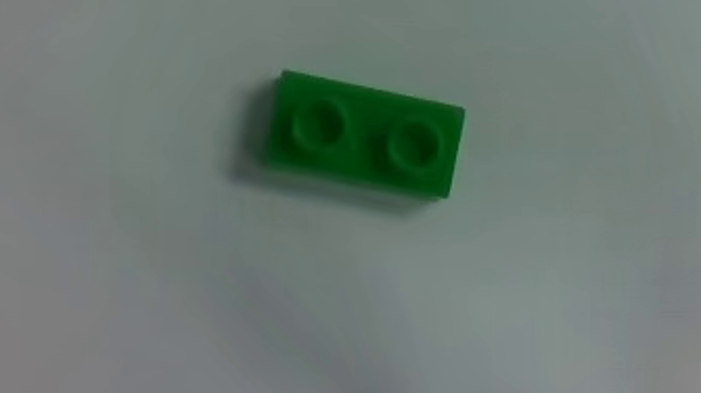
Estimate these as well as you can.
Prompt: Hey, how wide's the green block at x=348, y=132, in centimeters? Reply in plain English.
Response: The width across the green block at x=348, y=132 works out to 1.5 cm.

Prompt: Tell me the distance from the camera to the green block at x=348, y=132. Use centimeters. Reply in plain English.
Response: Seen from the camera, the green block at x=348, y=132 lies at a depth of 20.4 cm.

Prompt: Compute the real length of the green block at x=348, y=132. Use centimeters. Reply in plain English.
Response: The longest side of the green block at x=348, y=132 is approximately 3.0 cm.

